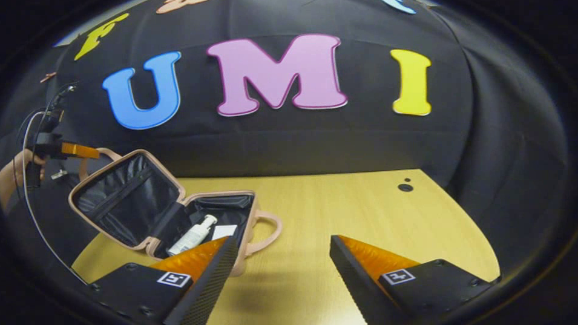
What's the distance to the suitcase at (x=223, y=217) from the camera position? No need to be exact.
Answer:
46 cm.
what is distance of the point at (x=437, y=196) to the camera
No need to be exact.
Answer:
50 cm.
closer one? the point at (x=219, y=72) / the white pump bottle at (x=192, y=235)
Answer:
The white pump bottle at (x=192, y=235).
What's the depth to the looped handle at (x=269, y=232)? No need to be exact.
Answer:
43 cm.
Is the point at (x=199, y=134) at a shallower depth than the point at (x=278, y=37)?
Answer:
Nope.
